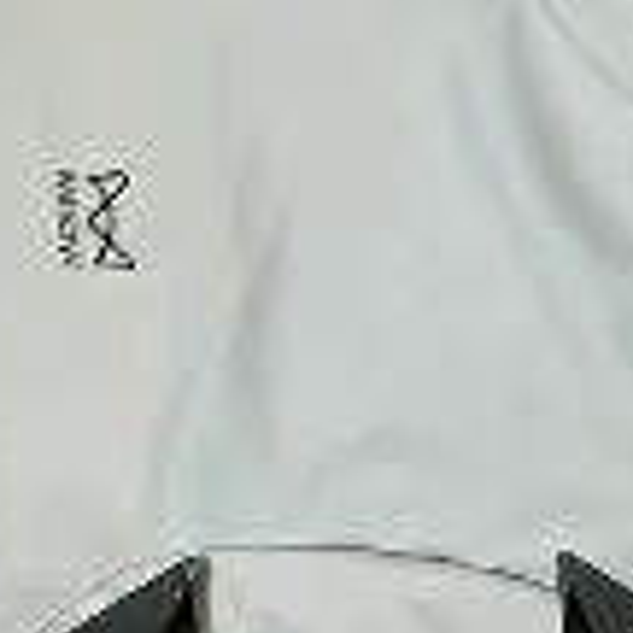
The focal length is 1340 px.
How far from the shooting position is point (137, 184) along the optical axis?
31.5 cm

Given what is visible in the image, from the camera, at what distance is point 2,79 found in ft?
1.048

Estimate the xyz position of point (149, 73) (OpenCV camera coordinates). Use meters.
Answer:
(-0.038, -0.055, 0.307)

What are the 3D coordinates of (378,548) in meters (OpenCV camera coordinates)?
(0.015, 0.055, 0.315)

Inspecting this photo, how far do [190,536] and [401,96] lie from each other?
0.120 m

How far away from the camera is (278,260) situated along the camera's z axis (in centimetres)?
30.8

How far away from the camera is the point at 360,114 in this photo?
294 millimetres

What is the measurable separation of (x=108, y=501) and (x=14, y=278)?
2.38 inches

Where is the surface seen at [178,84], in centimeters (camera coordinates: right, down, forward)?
(-3.1, -5.2, 30.6)

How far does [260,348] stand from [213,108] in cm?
5.6

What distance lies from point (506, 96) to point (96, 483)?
0.141m

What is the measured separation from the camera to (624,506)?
29.3cm

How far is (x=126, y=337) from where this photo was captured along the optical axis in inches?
12.80

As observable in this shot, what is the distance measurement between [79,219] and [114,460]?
0.060m

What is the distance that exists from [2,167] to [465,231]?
0.374ft

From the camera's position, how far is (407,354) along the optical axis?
30.2cm

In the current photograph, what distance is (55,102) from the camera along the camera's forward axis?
316 mm

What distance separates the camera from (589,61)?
0.276 meters
